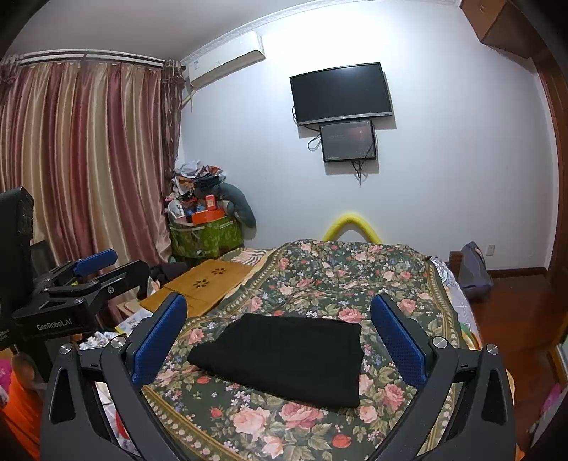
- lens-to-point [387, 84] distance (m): 1.2
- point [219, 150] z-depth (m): 1.9
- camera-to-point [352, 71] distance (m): 1.2
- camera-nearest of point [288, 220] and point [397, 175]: point [397, 175]
